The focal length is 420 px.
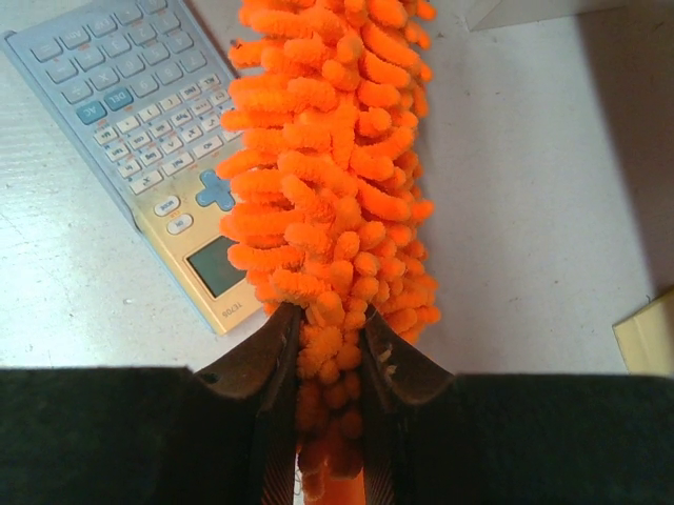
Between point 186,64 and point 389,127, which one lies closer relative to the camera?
point 389,127

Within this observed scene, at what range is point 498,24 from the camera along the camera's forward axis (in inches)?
10.65

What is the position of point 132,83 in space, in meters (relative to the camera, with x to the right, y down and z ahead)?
(-0.093, -0.079, 0.189)

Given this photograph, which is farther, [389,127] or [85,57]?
[85,57]

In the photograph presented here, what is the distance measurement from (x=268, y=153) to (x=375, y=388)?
8.2 centimetres

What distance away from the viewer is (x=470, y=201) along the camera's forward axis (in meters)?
0.258

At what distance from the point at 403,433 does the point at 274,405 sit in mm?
30

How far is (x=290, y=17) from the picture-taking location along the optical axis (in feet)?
0.422

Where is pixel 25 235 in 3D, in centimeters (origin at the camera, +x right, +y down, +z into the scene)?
(-14.0, -1.0, 18.7)

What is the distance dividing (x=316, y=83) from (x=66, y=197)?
13.7 cm

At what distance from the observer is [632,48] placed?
0.310 meters

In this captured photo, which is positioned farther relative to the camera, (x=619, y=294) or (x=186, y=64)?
(x=619, y=294)

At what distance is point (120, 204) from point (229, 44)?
0.338 feet

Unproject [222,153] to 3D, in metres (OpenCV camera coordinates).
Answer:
(-0.054, -0.050, 0.200)

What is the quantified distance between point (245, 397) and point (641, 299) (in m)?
0.331

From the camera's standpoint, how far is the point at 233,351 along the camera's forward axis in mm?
94

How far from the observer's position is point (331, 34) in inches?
5.17

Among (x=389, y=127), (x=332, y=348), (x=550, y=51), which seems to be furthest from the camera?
(x=550, y=51)

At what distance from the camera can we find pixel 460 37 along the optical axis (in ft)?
0.871

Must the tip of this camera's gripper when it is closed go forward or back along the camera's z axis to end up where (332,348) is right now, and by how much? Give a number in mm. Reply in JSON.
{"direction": "back", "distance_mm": 32}

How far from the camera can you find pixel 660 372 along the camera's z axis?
11.39 inches

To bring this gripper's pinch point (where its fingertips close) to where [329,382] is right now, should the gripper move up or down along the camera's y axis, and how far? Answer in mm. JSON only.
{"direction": "down", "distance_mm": 18}

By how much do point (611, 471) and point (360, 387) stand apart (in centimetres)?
9.4

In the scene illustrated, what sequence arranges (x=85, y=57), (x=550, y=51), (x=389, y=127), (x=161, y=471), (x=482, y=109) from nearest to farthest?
(x=161, y=471)
(x=389, y=127)
(x=85, y=57)
(x=482, y=109)
(x=550, y=51)

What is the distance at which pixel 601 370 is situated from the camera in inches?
10.98

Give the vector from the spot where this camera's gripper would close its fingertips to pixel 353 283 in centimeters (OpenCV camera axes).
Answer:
(0.7, -0.9, -2.1)

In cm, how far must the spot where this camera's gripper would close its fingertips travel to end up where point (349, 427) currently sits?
4.5
